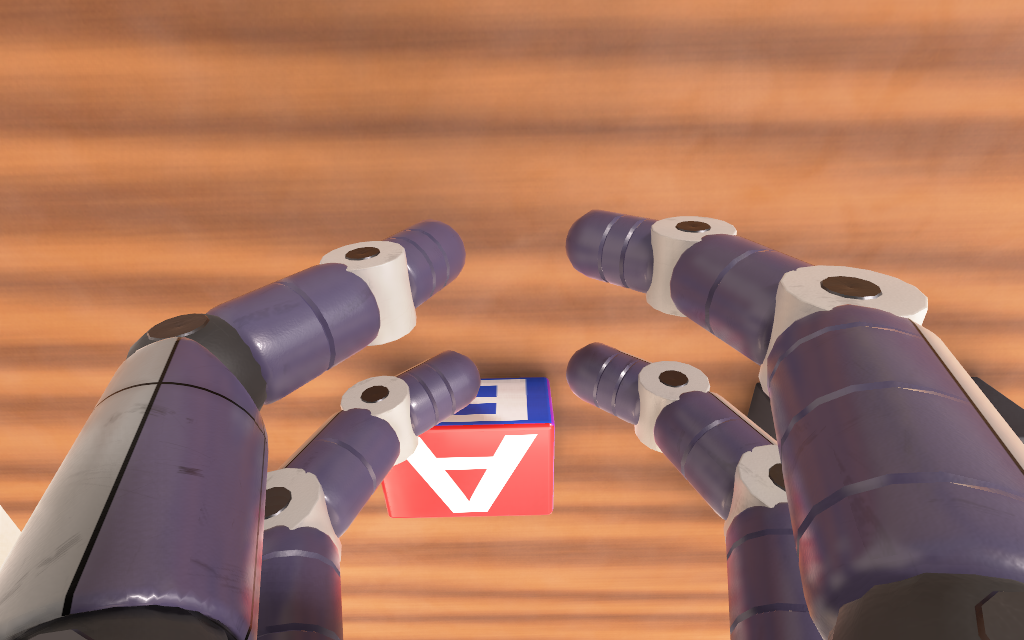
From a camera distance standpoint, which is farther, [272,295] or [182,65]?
[182,65]

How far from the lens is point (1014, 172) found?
0.264 meters

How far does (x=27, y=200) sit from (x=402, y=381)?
253 mm

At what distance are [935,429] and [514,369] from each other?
0.869 feet

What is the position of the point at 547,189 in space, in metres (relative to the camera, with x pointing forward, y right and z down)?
(0.268, 0.019, -0.072)

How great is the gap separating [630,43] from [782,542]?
21.9 centimetres

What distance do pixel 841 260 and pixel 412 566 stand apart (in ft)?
1.318

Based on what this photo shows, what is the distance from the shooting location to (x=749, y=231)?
0.918 feet

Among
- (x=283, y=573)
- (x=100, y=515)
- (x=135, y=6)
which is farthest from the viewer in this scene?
(x=135, y=6)

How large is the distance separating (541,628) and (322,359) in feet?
1.495

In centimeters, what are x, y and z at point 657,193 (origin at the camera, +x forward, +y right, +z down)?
(26.9, 8.0, -7.0)

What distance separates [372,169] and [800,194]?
0.235 meters

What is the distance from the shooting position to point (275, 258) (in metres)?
0.286

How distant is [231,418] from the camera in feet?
0.292

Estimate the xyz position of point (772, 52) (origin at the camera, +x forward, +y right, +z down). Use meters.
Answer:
(0.236, 0.126, -0.129)

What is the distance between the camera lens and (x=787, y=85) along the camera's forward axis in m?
0.243

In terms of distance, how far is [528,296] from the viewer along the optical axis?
299 millimetres

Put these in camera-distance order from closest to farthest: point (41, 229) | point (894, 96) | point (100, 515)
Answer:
1. point (100, 515)
2. point (894, 96)
3. point (41, 229)

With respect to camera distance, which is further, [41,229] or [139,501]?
[41,229]

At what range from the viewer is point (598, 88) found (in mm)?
243

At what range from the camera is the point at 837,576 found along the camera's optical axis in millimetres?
60

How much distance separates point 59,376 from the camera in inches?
12.85

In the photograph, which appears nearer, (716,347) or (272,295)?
(272,295)
